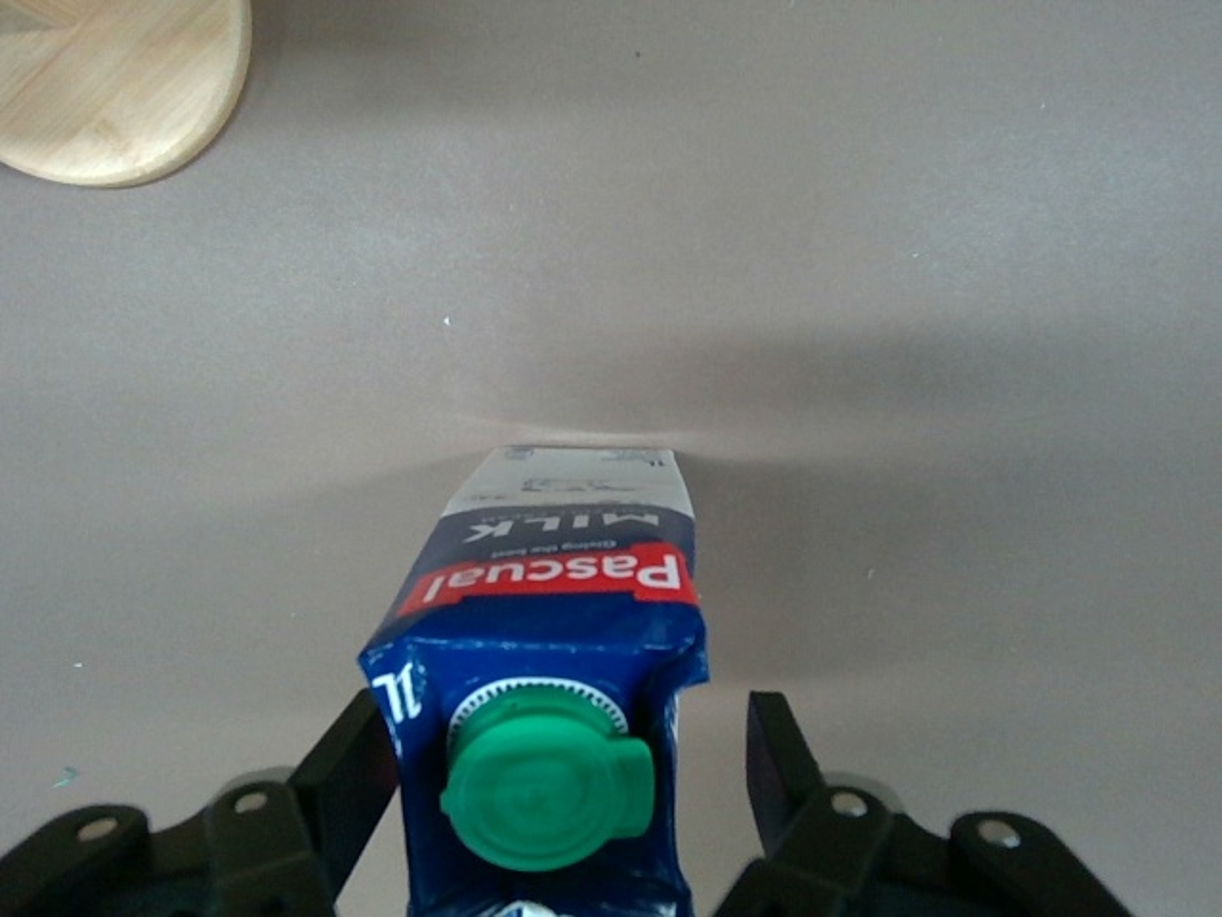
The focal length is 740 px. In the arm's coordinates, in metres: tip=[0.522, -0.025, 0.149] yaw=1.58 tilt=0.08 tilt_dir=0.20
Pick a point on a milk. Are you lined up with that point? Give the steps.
Milk: pixel (543, 709)
Where the gripper would land: (570, 746)
Error right in the image ≈ -0.002 m
Error up in the image ≈ 0.028 m
Image right, in the arm's axes = (cos(yaw), sin(yaw)) = (cos(1.58), sin(1.58)) = (-0.009, 1.000)
Image up, in the arm's axes = (-sin(yaw), cos(yaw)) = (-1.000, -0.009)
Move = error right × image right + error up × image up = -0.002 × (-0.009, 1.000) + 0.028 × (-1.000, -0.009) = (-0.028, -0.002) m
Target = tip + move = (0.522, -0.025) + (-0.028, -0.002) = (0.494, -0.027) m
Distance to move = √((-0.028)² + (-0.002)²) = 0.028 m
Lined up (within 0.02 m)? 0.028 ≥ 0.02, so no
